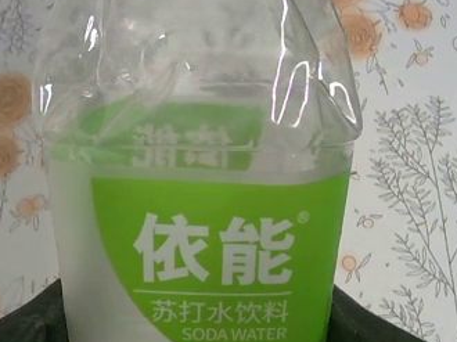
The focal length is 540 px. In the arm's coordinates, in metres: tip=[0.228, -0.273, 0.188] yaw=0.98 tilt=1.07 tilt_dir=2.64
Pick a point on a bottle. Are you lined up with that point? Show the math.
Bottle: pixel (197, 108)
Going straight down, the gripper lands at: (198, 275)
Gap right in the picture ~ 0.013 m
Gap up in the picture ~ 0.021 m
Picture right, in the arm's axes = (cos(yaw), sin(yaw)) = (cos(0.98), sin(0.98)) = (0.557, 0.830)
Picture up, in the arm's axes = (-sin(yaw), cos(yaw)) = (-0.830, 0.557)
Move = gap right * picture right + gap up * picture up = 0.013 * (0.557, 0.830) + 0.021 * (-0.830, 0.557) = (-0.010, 0.022) m
New position = tip + move = (0.228, -0.273) + (-0.010, 0.022) = (0.218, -0.251) m
Distance to move = sqrt((-0.010)**2 + 0.022**2) = 0.024 m
Lined up (within 0.02 m)? 0.024 >= 0.02, so no
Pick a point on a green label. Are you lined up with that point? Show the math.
Green label: pixel (225, 265)
Going straight down, the gripper lands at: (198, 275)
Gap right in the picture ~ 0.016 m
Gap up in the picture ~ -0.002 m
Picture right, in the arm's axes = (cos(yaw), sin(yaw)) = (cos(0.98), sin(0.98)) = (0.557, 0.830)
Picture up, in the arm's axes = (-sin(yaw), cos(yaw)) = (-0.830, 0.557)
Move = gap right * picture right + gap up * picture up = 0.016 * (0.557, 0.830) + (-0.002) * (-0.830, 0.557) = (0.011, 0.012) m
New position = tip + move = (0.228, -0.273) + (0.011, 0.012) = (0.239, -0.261) m
Distance to move = sqrt(0.011**2 + 0.012**2) = 0.016 m
Lined up (within 0.02 m)? 0.016 < 0.02, so yes
